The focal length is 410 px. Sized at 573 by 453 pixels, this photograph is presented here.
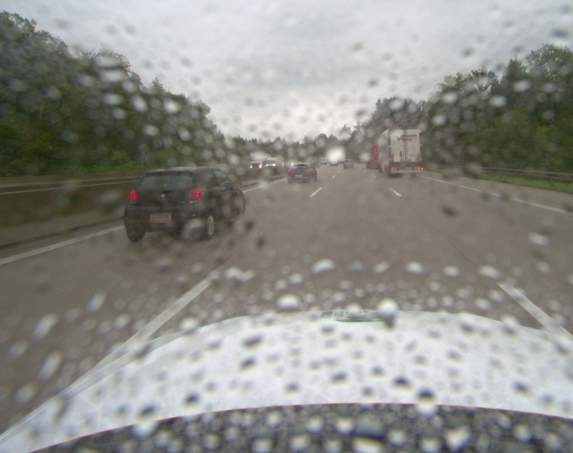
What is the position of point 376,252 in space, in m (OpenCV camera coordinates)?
(1.51, 0.41, 6.71)

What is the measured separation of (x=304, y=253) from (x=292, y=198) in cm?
1003

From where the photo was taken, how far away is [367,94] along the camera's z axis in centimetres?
2963

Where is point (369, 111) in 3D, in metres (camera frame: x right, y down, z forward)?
(6.40, -8.68, 30.00)

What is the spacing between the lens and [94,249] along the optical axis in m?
6.60

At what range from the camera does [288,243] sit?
7907 mm

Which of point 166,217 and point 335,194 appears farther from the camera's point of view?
point 335,194

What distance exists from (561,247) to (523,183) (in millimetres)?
15630

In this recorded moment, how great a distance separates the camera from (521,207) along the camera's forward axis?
37.1ft

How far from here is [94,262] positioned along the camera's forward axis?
6659mm

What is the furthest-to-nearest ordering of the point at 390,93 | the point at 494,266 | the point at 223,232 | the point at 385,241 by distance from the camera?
the point at 390,93, the point at 223,232, the point at 385,241, the point at 494,266

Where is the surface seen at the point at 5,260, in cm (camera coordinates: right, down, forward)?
(-451, 45, 767)

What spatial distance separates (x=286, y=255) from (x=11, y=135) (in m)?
61.0

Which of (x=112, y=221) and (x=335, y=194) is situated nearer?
(x=112, y=221)

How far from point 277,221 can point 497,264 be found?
606cm

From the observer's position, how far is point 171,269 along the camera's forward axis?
663 centimetres

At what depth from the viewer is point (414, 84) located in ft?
94.4

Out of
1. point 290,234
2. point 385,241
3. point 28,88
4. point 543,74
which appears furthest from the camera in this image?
point 28,88

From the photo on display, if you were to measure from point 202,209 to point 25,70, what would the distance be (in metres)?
92.7

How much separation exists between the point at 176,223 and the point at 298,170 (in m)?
19.9

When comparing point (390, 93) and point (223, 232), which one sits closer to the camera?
point (223, 232)

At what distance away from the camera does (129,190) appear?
21.9ft

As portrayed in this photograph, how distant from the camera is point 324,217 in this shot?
35.6 ft
